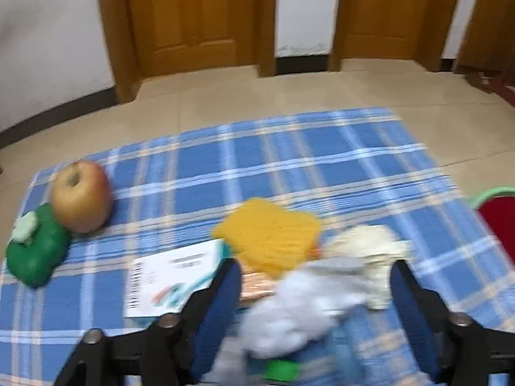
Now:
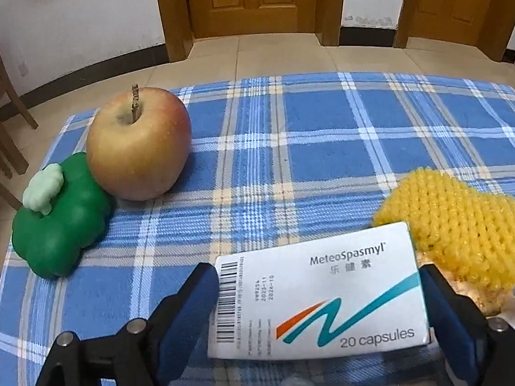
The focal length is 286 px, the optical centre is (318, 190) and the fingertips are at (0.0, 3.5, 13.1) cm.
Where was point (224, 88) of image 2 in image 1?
[138, 149]
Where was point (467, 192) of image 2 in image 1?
[275, 214]
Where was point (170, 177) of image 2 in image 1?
[101, 217]
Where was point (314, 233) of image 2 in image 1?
[182, 246]
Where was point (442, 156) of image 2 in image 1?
[284, 184]
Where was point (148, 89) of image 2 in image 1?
[84, 162]
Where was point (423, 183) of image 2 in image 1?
[246, 209]
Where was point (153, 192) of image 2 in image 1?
[92, 227]
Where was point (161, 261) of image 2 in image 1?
[99, 269]
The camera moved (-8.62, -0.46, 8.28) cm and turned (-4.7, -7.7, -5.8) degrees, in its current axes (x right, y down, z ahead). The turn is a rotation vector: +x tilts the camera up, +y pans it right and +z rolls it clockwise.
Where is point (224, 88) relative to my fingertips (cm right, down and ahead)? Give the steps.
Same point in image 1: (138, 149)
Lens distortion: too large to triangulate
Depth ≈ 23.7 cm
Right of the camera ≈ -8.5 cm
Down from the camera ≈ -9.2 cm
From the fingertips = (right, down, depth) - fingertips = (-8.5, -9.2, 23.7) - (0.0, 3.5, 13.1) = (-8.5, -12.7, 10.6) cm
Would closing now pinch that exact spot? no
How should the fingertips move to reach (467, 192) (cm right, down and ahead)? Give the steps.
Same point in image 1: (275, 214)
Lens distortion: too large to triangulate
Depth ≈ 14.4 cm
Right of the camera ≈ 8.3 cm
Down from the camera ≈ 0.1 cm
From the fingertips = (right, down, depth) - fingertips = (8.3, 0.1, 14.4) - (0.0, 3.5, 13.1) = (8.3, -3.4, 1.3) cm
Would closing now pinch that exact spot? no
